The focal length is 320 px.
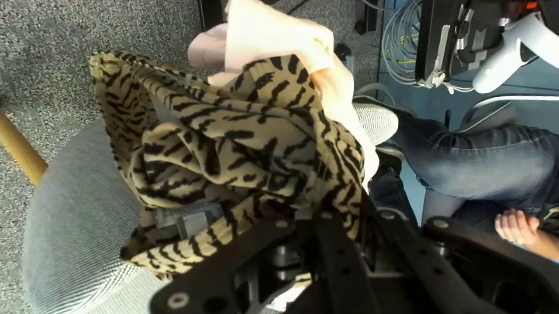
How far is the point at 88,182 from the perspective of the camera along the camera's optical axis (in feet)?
1.028

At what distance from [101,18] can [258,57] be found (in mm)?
779

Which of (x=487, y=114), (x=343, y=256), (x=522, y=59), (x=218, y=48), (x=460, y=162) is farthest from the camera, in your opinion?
(x=487, y=114)

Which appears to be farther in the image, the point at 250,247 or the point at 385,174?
the point at 385,174

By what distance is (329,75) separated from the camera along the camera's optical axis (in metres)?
0.203

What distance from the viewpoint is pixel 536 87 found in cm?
111.2

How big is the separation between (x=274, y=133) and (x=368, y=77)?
1.571m

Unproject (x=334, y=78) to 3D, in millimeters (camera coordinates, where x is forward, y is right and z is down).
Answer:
(204, 34, -52)

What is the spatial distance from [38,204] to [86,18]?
0.548 m

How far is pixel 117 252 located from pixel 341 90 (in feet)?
0.588

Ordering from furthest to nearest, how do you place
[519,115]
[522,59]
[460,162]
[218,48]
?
[519,115]
[460,162]
[522,59]
[218,48]

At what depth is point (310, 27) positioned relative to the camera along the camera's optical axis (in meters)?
0.195

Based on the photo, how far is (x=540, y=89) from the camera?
1.108m

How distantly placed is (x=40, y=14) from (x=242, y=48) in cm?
76.6

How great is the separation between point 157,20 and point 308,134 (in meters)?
0.872

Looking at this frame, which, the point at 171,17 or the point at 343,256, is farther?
the point at 171,17

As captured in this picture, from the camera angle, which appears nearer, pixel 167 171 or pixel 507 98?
pixel 167 171

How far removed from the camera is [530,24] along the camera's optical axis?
1.386 ft

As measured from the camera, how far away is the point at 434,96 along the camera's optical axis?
4.315ft

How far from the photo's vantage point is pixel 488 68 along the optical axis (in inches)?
19.40

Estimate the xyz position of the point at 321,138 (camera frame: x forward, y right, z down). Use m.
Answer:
(0.142, 0.018, -0.009)

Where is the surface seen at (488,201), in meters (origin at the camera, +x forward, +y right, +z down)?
(0.907, 0.588, 0.119)

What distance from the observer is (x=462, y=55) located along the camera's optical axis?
499 millimetres
